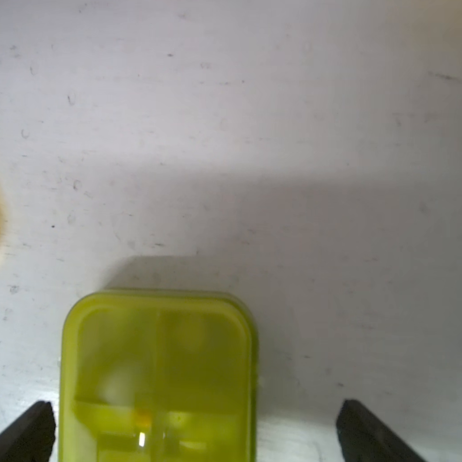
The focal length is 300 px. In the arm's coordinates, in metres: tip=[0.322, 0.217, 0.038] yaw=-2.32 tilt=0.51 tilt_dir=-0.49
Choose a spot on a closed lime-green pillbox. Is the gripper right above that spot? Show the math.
Closed lime-green pillbox: at (157, 397)
Going straight down, the gripper lands at: (202, 402)
Error right in the picture ≈ -0.016 m
Error up in the picture ≈ 0.001 m
Picture right, in the arm's axes = (cos(yaw), sin(yaw)) = (cos(-2.32), sin(-2.32)) = (-0.681, -0.732)
Picture up, in the arm's axes = (-sin(yaw), cos(yaw)) = (0.732, -0.681)
Move = error right * picture right + error up * picture up = -0.016 * (-0.681, -0.732) + 0.001 * (0.732, -0.681) = (0.012, 0.011) m
Target = tip + move = (0.322, 0.217) + (0.012, 0.011) = (0.334, 0.228) m
Length of the move = sqrt(0.012^2 + 0.011^2) = 0.016 m
Lined up (within 0.02 m)? 0.016 < 0.02, so yes
